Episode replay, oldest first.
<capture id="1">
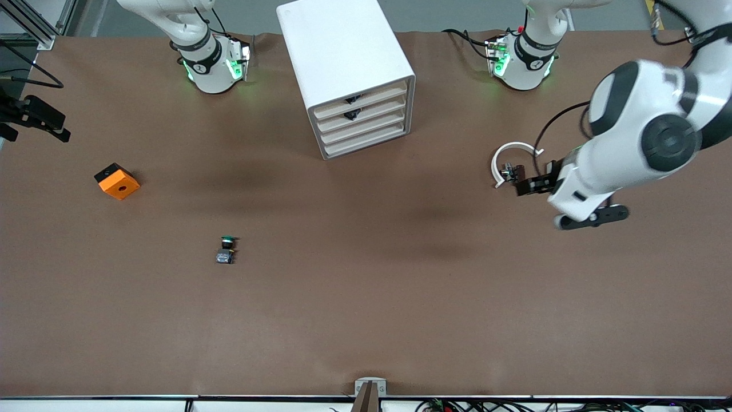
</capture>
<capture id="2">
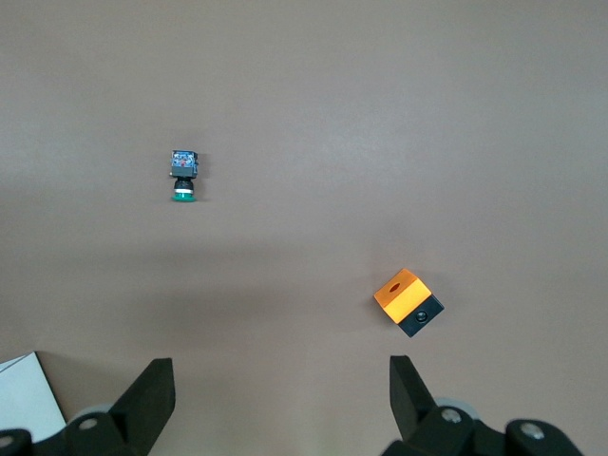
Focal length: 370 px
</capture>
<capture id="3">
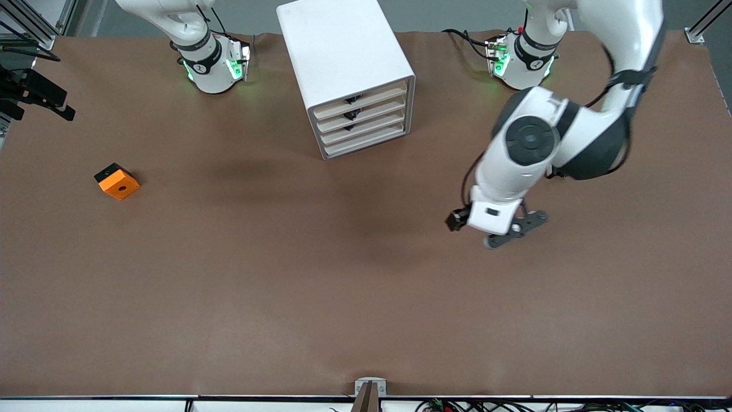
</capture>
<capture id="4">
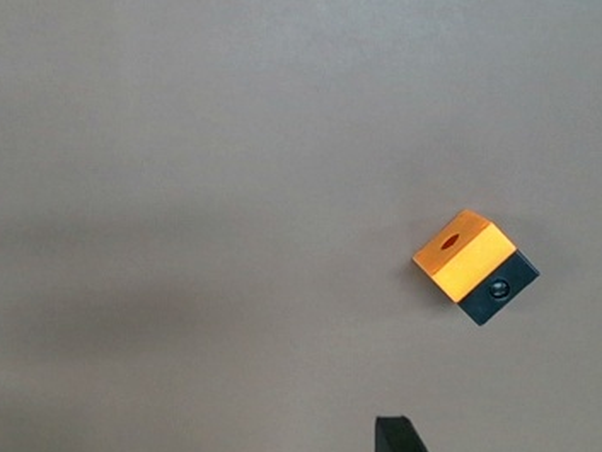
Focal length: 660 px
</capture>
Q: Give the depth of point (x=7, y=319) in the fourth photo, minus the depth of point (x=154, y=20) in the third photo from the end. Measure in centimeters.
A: 8.7 cm
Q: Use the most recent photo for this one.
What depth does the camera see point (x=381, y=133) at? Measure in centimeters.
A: 64.7 cm
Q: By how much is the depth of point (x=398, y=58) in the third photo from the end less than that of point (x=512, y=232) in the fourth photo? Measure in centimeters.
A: 8.9 cm
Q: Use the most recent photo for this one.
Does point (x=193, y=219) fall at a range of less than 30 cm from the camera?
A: no
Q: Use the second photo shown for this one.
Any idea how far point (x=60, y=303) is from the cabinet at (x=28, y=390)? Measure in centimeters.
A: 14.2 cm
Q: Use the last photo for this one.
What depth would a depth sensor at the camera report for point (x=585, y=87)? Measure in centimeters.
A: 65.1 cm
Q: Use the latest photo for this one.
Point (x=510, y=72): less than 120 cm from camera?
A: yes
